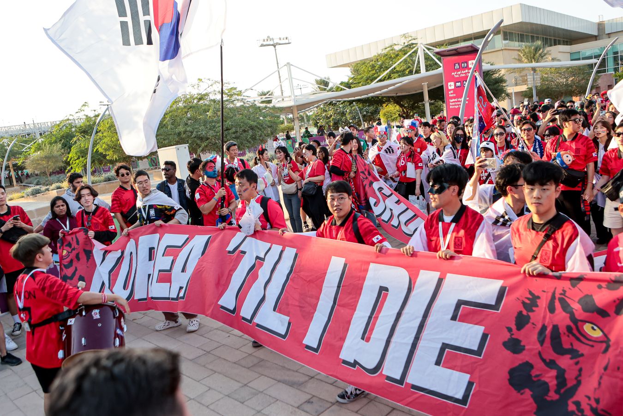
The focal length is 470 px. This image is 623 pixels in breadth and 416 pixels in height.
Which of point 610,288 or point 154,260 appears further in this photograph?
point 154,260

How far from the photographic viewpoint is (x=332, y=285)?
374cm

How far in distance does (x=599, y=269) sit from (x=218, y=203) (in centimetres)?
430

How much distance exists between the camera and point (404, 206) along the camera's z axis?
6.95m

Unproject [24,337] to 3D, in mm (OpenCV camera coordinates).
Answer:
(-3640, 1643, 5984)

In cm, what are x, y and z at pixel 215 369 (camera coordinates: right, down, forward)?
(-90, 150, 441)

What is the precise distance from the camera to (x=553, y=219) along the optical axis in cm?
292

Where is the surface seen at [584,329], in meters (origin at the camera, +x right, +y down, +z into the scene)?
(1.44, 0.64, 2.49)

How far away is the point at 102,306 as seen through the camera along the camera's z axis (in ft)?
11.2

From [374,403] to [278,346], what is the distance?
0.91 m

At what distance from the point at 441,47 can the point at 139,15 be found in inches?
2008

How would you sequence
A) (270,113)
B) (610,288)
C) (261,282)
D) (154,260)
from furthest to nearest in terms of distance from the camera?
(270,113)
(154,260)
(261,282)
(610,288)

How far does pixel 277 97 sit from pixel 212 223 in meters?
28.3

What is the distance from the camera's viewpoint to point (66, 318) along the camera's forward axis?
3422 mm

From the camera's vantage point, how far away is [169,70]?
5.15 meters

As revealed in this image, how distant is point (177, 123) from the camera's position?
27391 millimetres

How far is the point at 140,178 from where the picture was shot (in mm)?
5730

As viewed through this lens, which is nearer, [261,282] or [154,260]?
[261,282]

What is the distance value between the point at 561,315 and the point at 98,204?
5.62 m

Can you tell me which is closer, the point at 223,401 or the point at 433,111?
the point at 223,401

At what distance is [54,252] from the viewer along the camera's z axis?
610cm

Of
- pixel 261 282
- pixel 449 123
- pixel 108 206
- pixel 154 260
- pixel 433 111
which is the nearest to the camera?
pixel 261 282

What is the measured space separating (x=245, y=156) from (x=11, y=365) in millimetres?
27448
